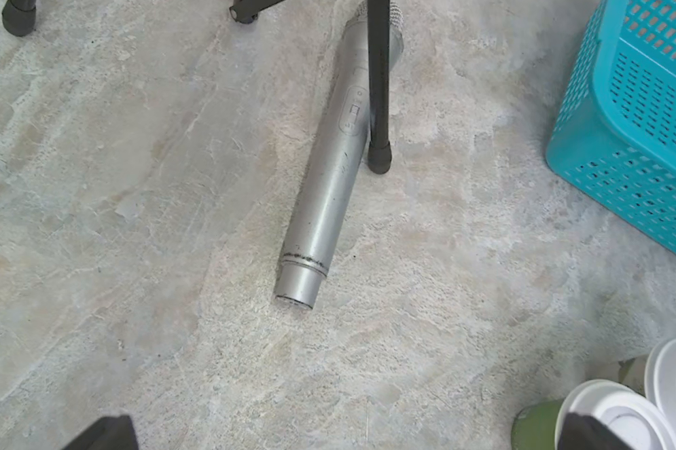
Query: aligned with the silver microphone within 1.6 cm?
Result: No
Query: How far in front of the tool tip does the silver microphone sit along the tool axis, ignoring sideways offset (centimetres)? Just the number.
Result: 23.0
